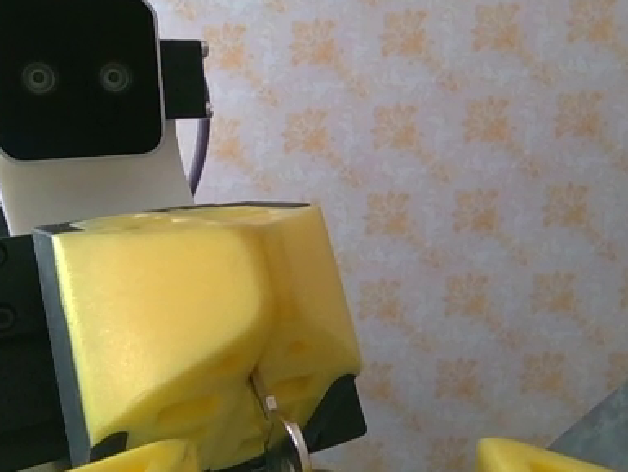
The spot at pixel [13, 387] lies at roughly 15 centimeters from the camera.
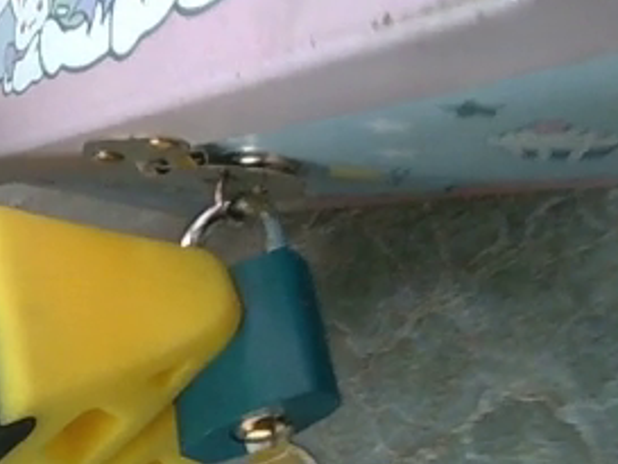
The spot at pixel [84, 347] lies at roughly 12 centimeters from the camera.
